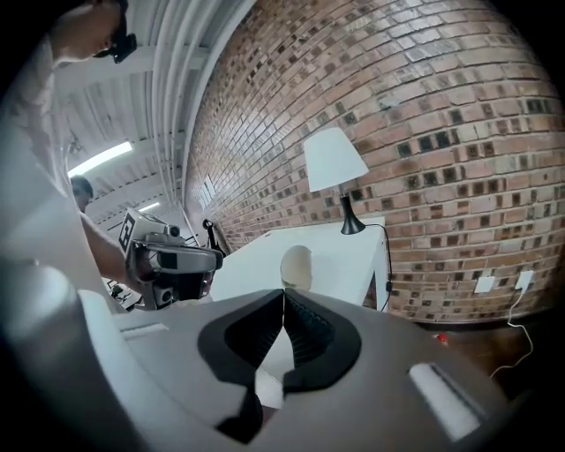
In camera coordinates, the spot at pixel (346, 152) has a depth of 34.9 cm.
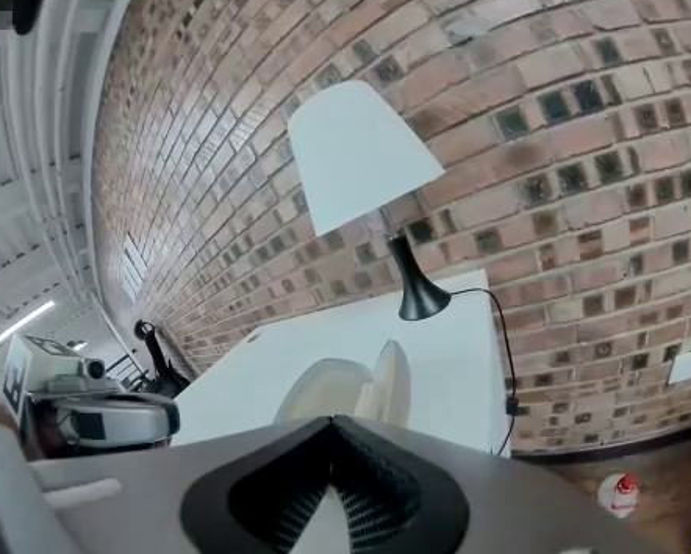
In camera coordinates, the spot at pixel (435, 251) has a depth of 47.0 cm.
